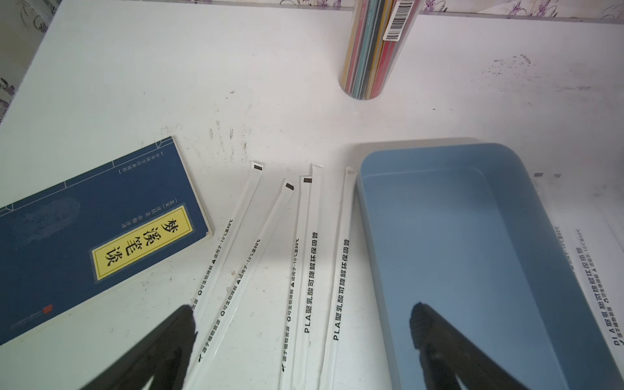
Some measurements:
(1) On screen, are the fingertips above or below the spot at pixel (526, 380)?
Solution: Above.
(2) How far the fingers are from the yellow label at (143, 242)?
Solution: 20.7 centimetres.
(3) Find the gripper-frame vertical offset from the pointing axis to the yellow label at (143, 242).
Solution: Down: 5.3 centimetres.
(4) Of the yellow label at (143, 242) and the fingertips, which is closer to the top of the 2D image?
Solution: The yellow label at (143, 242).
